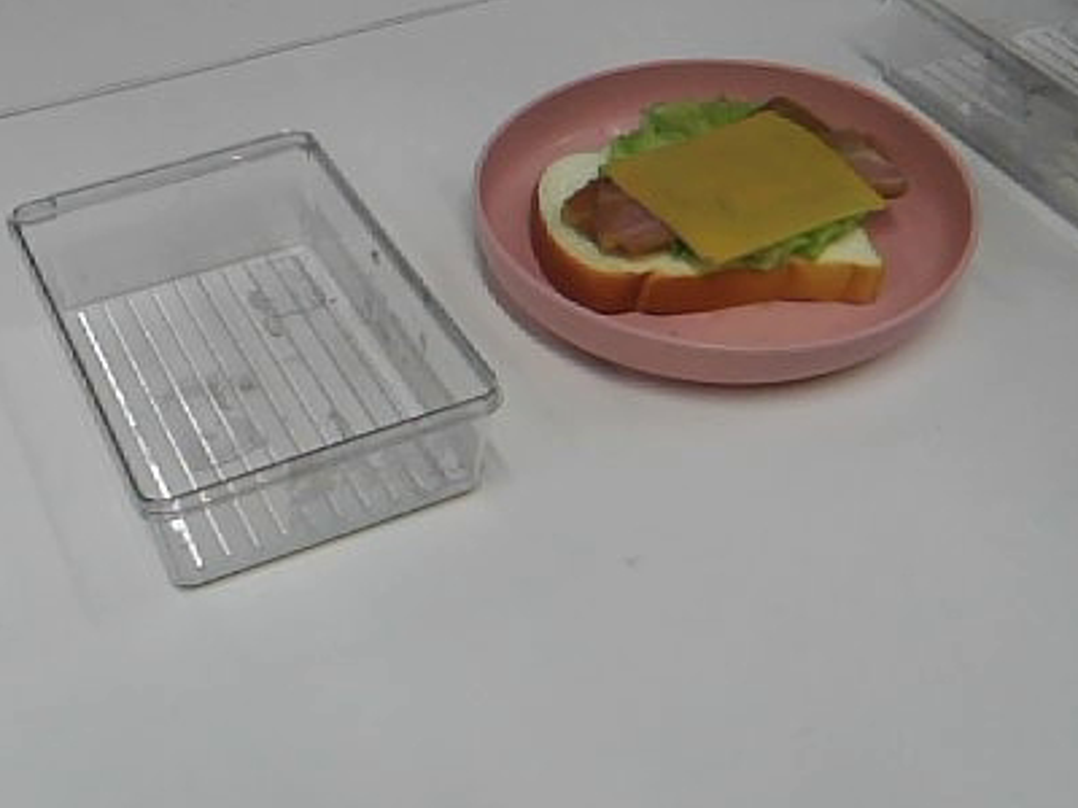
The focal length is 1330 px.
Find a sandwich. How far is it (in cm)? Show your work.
Pixel: (723, 203)
Edges: (533, 214), (902, 194)
Size in pixels = √((902 − 533)² + (214 − 194)²) = 370 px
True size ≈ 15.6 cm
Depth = focal length × true size ÷ size in pixels = 1330 × 15.6 ÷ 370 = 56.1 cm
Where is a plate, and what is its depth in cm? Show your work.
Pixel: (785, 338)
Edges: (478, 222), (974, 222)
Size in pixels = 974 − 478 = 496 px
True size ≈ 20.2 cm
Depth = focal length × true size ÷ size in pixels = 1330 × 20.2 ÷ 496 = 54.2 cm
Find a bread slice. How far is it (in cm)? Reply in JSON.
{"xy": [610, 284], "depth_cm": 54.6}
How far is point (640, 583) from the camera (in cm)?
46.4
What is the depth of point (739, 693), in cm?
43.2
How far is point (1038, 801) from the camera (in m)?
0.403
